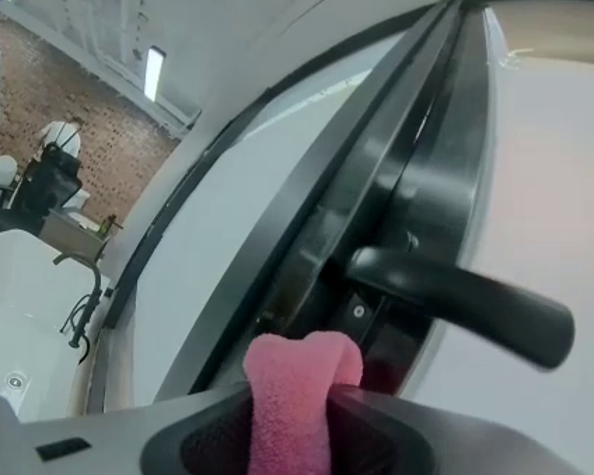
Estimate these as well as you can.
From where this photo was taken, how far away is the handle at pixel (474, 301)?
[A] 4.1 cm [B] 6.1 cm [C] 13.4 cm [D] 9.0 cm
[B]
closest to cam between point (475, 352) and point (215, 425)?
[A] point (475, 352) [B] point (215, 425)
[B]
need distance point (166, 220) to the handle at pixel (474, 301)
[A] 190.2 cm [B] 131.1 cm
[A]
How much distance separates the camera from point (408, 244)?
[A] 10.5 cm [B] 15.3 cm
[B]
I need to know which is nearer the camera, point (123, 301) or point (241, 293).
[A] point (123, 301) [B] point (241, 293)
[B]
From the camera's point of view, which is nearer: point (166, 220) or point (324, 426)?
[A] point (166, 220) [B] point (324, 426)
[B]
